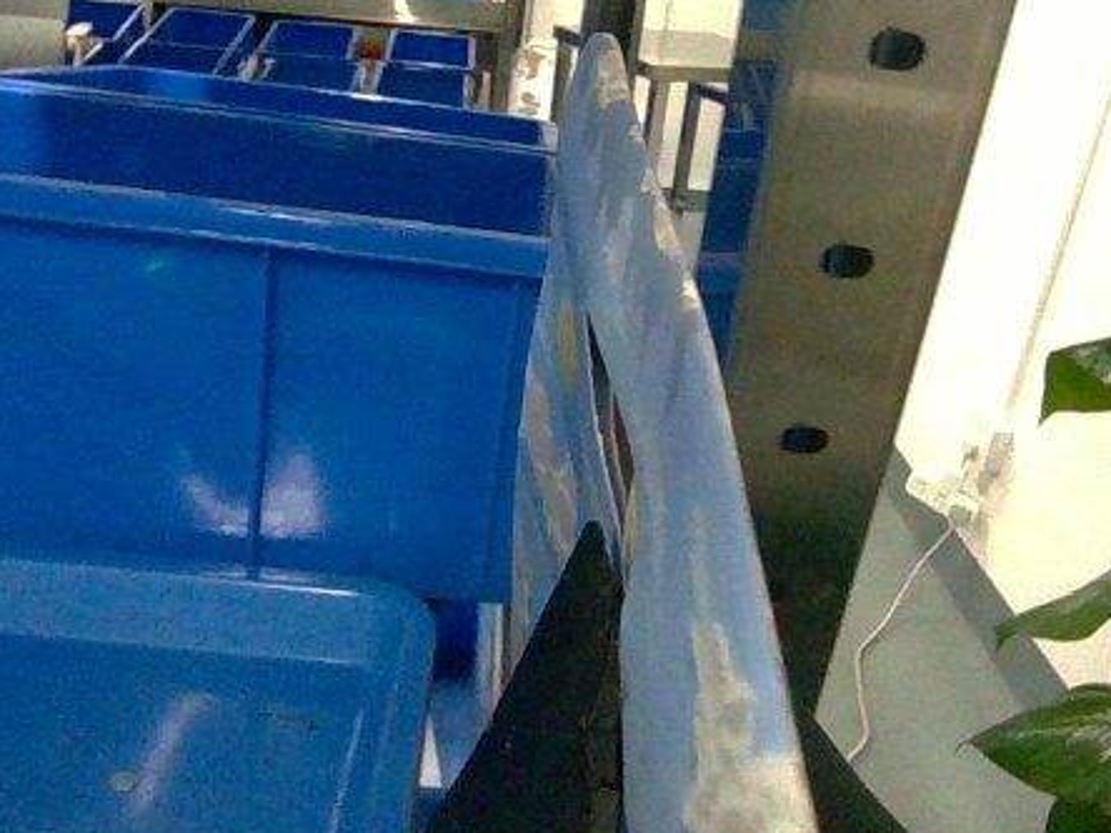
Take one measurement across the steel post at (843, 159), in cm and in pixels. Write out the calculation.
Physical span: about 4.7 cm
Edges: (768, 139), (961, 191)
Apparent span = sqrt((961 - 768)^2 + (191 - 139)^2) = 200 px
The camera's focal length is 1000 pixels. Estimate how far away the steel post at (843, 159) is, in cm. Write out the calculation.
Depth = focal length * physical span / apparent span = 1000 * 4.7 / 200 = 23.5 cm
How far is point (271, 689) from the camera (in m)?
0.39
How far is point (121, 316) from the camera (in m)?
0.39
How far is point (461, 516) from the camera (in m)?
0.42
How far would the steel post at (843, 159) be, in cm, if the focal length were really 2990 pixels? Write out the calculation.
Depth = focal length * physical span / apparent span = 2990 * 4.7 / 200 = 70.3 cm
